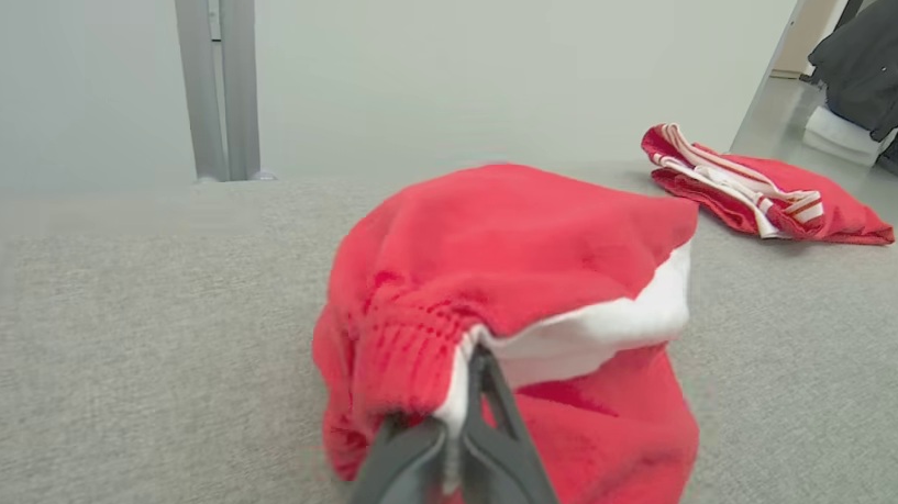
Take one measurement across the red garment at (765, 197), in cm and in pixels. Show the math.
Physical size ≈ 24.6 cm
Edges: (651, 158), (893, 242)
Size in the image = √((893 - 651)² + (242 - 158)²) = 256 px
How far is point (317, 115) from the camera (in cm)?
67.3
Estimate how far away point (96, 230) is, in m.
0.297
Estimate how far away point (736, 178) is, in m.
0.445
